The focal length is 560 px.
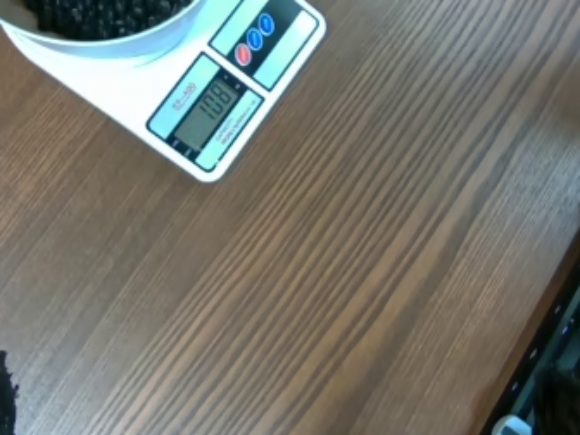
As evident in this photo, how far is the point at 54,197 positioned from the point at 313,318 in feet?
0.647

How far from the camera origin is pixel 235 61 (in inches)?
15.26

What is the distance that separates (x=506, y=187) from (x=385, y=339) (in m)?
0.149

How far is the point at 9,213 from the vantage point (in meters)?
0.375

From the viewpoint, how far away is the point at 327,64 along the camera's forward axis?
418 mm

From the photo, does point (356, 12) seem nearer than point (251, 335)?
No

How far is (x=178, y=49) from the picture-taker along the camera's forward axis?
0.379 m

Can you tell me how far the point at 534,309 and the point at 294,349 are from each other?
18.4 cm

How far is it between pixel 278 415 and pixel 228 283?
96mm

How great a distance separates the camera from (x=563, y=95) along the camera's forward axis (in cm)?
44.4

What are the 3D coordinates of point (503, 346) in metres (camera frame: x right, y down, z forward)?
(0.157, 0.095, 0.418)

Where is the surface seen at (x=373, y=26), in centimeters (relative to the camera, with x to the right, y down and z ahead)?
(6.4, -14.7, 42.6)

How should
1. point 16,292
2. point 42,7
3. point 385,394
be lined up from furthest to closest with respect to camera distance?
point 385,394 → point 16,292 → point 42,7

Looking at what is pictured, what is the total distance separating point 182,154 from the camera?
14.83 inches

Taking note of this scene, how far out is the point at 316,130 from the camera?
41.2cm

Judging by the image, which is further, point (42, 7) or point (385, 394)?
point (385, 394)

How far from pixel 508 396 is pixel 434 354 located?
0.197 ft

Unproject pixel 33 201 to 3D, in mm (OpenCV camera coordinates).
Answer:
(-174, -11, 378)

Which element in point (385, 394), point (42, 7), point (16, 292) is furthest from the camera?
point (385, 394)

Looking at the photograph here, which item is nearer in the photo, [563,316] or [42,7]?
[42,7]

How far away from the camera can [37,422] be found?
1.203 ft

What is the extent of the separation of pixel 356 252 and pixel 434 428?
13.7 centimetres

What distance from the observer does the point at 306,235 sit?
1.324 ft
